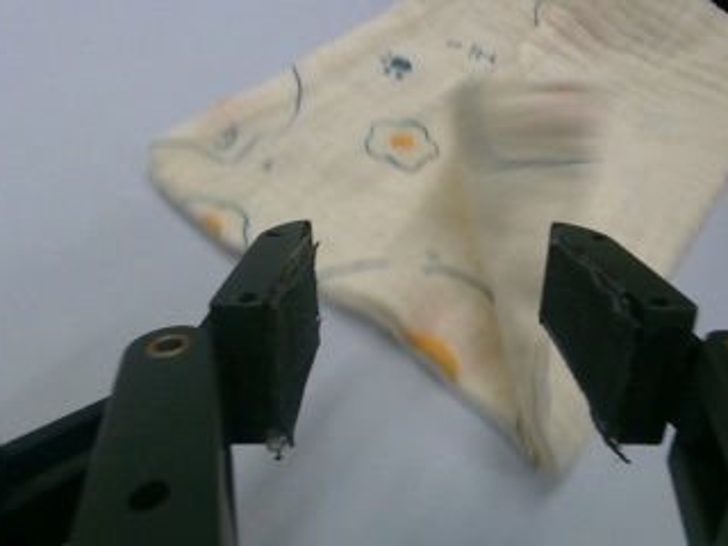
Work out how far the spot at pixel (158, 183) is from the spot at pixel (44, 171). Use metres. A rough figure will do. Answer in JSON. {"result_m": 0.04}
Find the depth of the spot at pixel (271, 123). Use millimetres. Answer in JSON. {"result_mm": 201}
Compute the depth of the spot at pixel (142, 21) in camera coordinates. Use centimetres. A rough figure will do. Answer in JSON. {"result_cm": 22}
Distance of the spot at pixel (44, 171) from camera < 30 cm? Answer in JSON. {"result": true}
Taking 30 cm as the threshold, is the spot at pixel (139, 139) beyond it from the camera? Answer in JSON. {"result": false}
